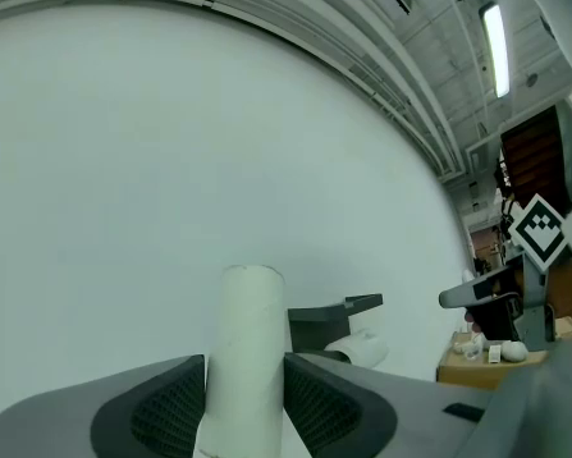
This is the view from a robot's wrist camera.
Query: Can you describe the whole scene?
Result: A gripper with grey fingers and black ridged pads holds a pale cylinder at the bottom of the view, and another pale rounded object sits just behind it near a dark angular part. A large white surface fills most of the background. On the right are more robot equipment, a black-and-white patterned marker, a lit ceiling light and a brown surface with small whitish items on it.
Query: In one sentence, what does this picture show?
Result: Seen from a wrist-mounted camera, two gripper fingers with dark textured pads grip a whitish cylinder, with a white surface filling most of the background.
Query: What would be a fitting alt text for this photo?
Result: A robot gripper holds a pale cylindrical object upright in front of a plain white wall.
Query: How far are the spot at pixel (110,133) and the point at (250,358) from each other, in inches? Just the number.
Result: 16.6
